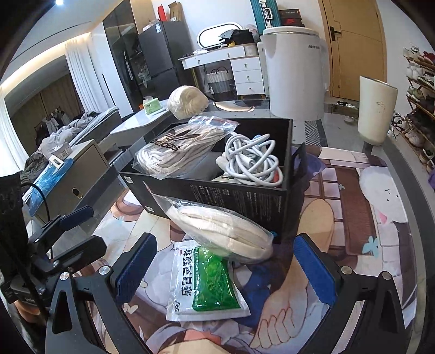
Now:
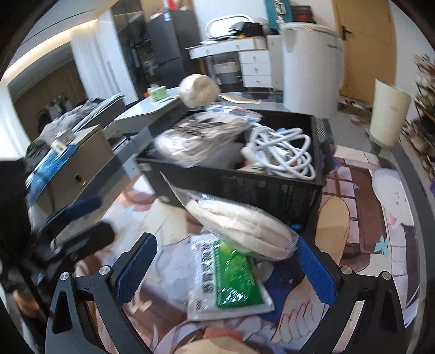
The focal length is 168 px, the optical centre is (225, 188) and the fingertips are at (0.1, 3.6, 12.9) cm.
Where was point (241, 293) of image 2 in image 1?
[217, 297]
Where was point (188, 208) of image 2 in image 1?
[169, 214]
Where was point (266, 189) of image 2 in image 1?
[232, 196]
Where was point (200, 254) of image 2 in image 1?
[182, 259]
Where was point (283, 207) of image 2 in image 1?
[253, 212]
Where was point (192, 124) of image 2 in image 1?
[170, 137]
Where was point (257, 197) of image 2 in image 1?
[226, 203]
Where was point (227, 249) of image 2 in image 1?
[205, 253]
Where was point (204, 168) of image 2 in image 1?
[177, 179]
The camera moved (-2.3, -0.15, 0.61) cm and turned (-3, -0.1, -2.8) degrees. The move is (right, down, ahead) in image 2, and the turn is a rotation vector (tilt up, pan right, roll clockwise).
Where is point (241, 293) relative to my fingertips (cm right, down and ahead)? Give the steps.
Match in image 1: (217, 297)
Lens distortion: too large to triangulate
Estimated depth ≈ 11.3 cm
Right of the camera ≈ 1.3 cm
Down from the camera ≈ 8.3 cm
Offset = (right, down, depth) - fingertips = (1.3, 8.3, 11.3) - (0.1, 3.6, 12.9) = (1.2, 4.7, -1.6) cm
If I closed now, would that point be between the fingertips? no
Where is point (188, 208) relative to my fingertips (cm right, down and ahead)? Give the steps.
Match in image 1: (169, 214)
Lens distortion: too large to triangulate
Estimated depth ≈ 12.3 cm
Right of the camera = (x - centre x) * depth / focal length = (188 - 225) * 12.3 / 168 = -2.7 cm
Down from the camera = (y - centre y) * depth / focal length = (208 - 188) * 12.3 / 168 = 1.5 cm
Offset = (right, down, depth) - fingertips = (-2.7, 1.5, 12.3) - (0.1, 3.6, 12.9) = (-2.8, -2.1, -0.6) cm
If I closed now, would that point be between the fingertips? no
